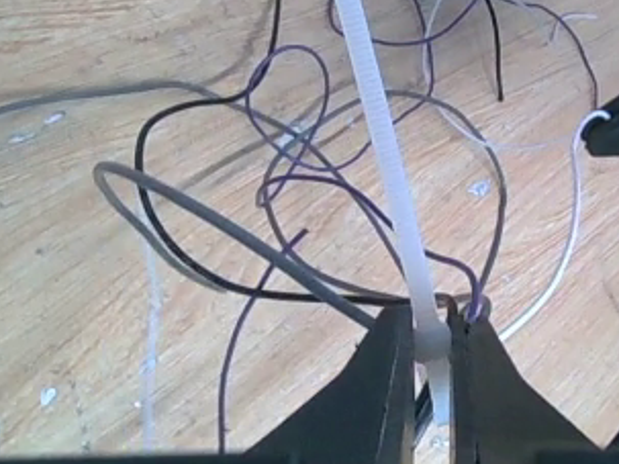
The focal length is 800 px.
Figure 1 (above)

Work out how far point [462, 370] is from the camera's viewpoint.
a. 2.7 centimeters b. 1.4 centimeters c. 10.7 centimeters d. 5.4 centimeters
c
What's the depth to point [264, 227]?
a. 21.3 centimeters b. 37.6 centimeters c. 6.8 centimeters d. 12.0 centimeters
b
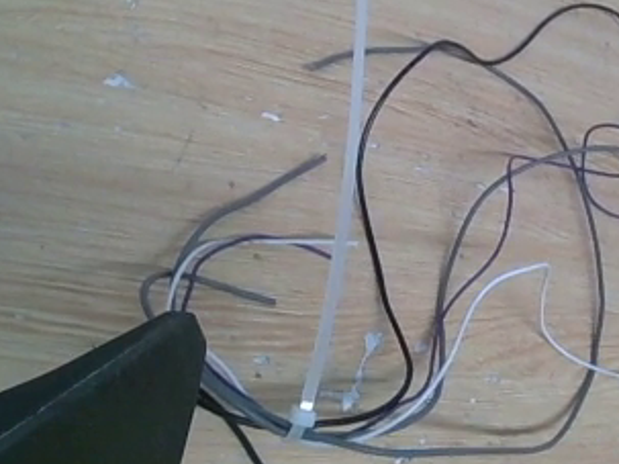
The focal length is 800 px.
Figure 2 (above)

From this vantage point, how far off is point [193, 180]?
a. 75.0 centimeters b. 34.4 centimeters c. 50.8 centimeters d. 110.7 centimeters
b
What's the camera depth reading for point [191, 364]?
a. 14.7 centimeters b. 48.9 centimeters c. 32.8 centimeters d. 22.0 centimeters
a
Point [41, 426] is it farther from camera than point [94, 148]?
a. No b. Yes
a
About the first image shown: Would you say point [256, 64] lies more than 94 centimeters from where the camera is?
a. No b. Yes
a
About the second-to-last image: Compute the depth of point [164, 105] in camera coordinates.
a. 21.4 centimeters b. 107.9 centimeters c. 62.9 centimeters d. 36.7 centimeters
d
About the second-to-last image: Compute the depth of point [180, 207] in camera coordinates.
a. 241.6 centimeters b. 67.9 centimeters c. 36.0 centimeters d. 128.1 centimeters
c
